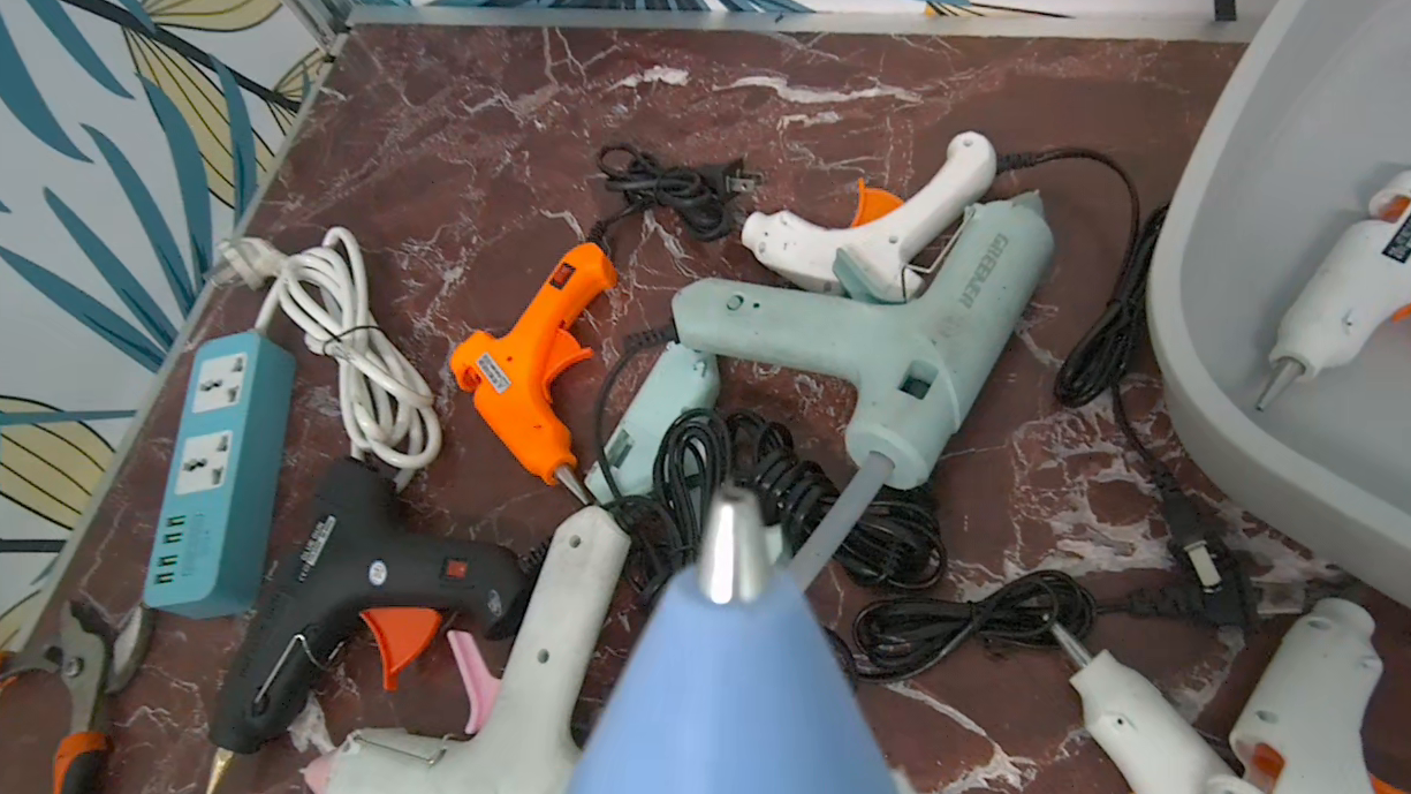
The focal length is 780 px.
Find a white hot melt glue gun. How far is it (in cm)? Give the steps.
Position in the image: (827, 261)
Edges: (782, 275), (980, 198)
Apparent size = √((980 − 782)² + (275 − 198)²) = 212 px
Real size ≈ 11.1 cm
Distance = focal length × real size ÷ apparent size = 780 × 11.1 ÷ 212 = 40.8 cm
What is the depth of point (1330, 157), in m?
0.37
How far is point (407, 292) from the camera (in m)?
0.51
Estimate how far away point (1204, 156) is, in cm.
29.9
